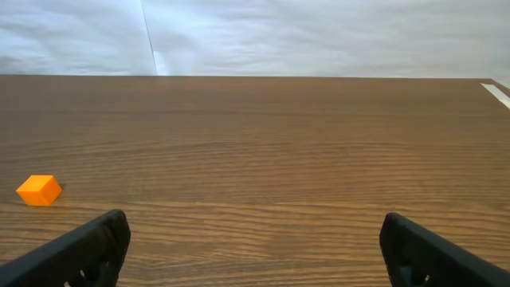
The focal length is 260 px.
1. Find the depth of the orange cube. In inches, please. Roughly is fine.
12 inches.
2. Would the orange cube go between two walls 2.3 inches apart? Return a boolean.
True
